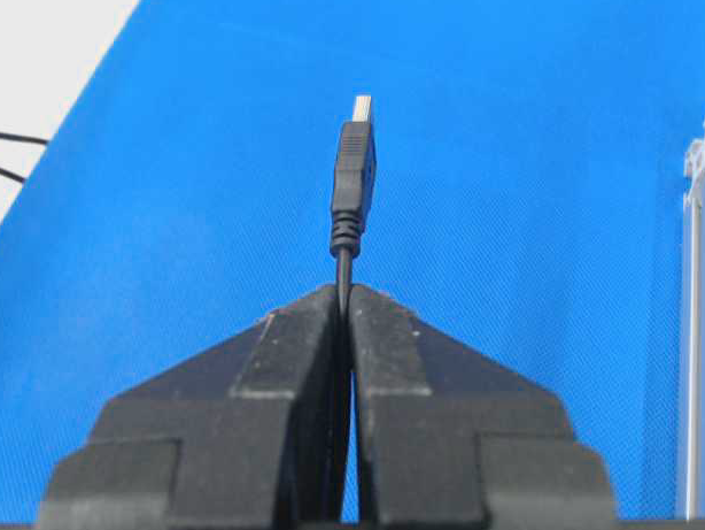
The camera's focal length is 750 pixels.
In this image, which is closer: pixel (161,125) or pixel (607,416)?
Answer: pixel (607,416)
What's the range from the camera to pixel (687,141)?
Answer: 28.3 cm
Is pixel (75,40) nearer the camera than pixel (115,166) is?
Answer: no
